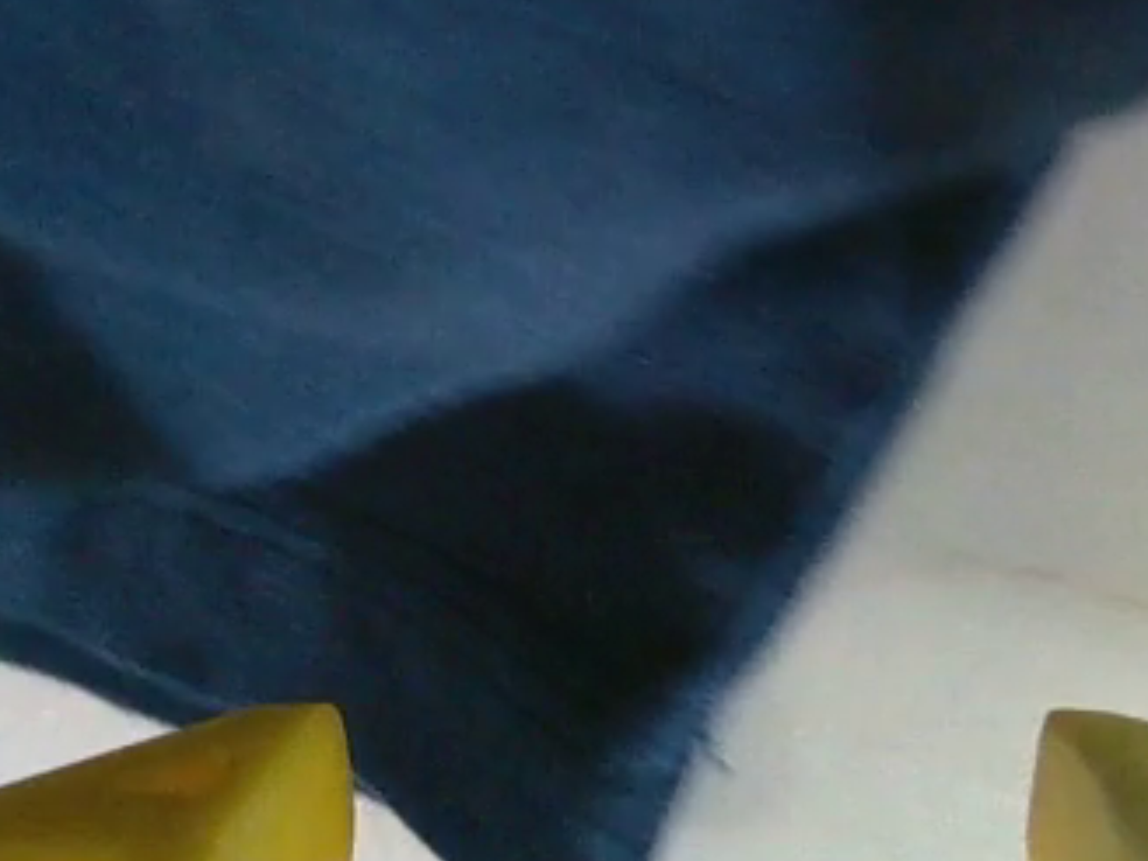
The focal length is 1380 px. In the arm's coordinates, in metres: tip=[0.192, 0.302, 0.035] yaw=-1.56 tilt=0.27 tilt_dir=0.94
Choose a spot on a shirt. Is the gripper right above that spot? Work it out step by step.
Shirt: pixel (579, 740)
Spot straight below the gripper: (745, 631)
Error right in the picture ≈ -0.014 m
Error up in the picture ≈ -0.012 m
Picture right, in the arm's axes = (cos(yaw), sin(yaw)) = (cos(-1.56), sin(-1.56)) = (0.011, -1.000)
Picture up, in the arm's axes = (-sin(yaw), cos(yaw)) = (1.000, 0.011)
Move = error right × picture right + error up × picture up = -0.014 × (0.011, -1.000) + (-0.012) × (1.000, 0.011) = (-0.012, 0.014) m
Goal = tip + move = (0.192, 0.302) + (-0.012, 0.014) = (0.180, 0.316) m
Length of the move = √((-0.012)² + 0.014²) = 0.018 m
Lined up (within 0.02 m)? 0.018 < 0.02, so yes
